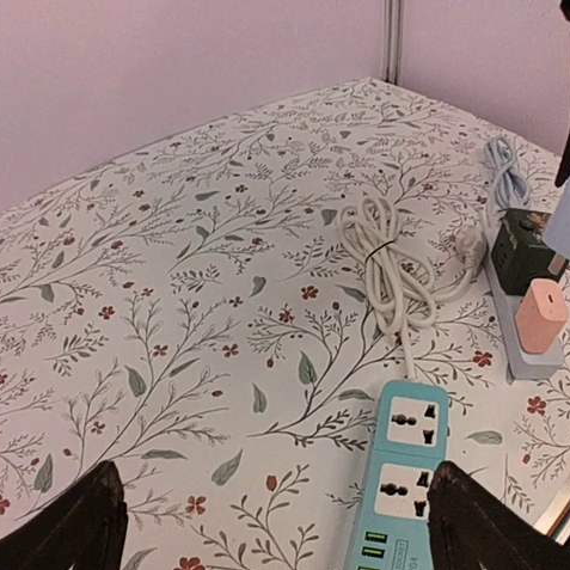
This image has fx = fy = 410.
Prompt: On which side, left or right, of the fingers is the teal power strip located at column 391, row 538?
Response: Right for the teal power strip located at column 391, row 538.

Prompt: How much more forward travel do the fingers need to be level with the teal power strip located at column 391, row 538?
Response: Approximately 5.4 cm.

